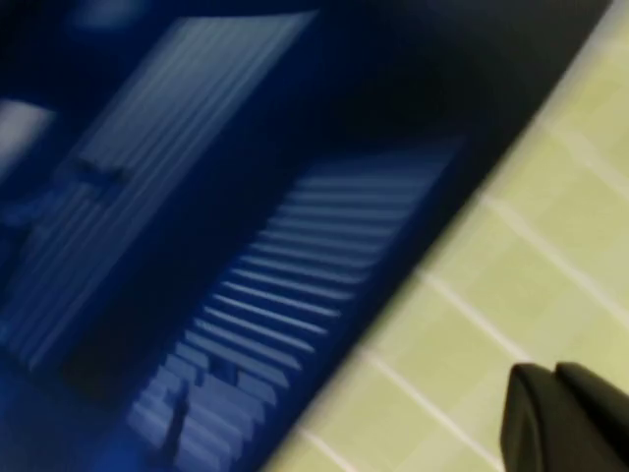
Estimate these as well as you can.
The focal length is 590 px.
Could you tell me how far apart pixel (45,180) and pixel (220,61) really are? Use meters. 0.087 m
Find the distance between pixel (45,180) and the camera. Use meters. 0.246 m
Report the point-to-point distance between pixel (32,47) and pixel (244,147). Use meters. 0.095 m
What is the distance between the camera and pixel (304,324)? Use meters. 0.251 m
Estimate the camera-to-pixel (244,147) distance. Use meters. 0.252 m
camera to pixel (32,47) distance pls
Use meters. 0.248 m
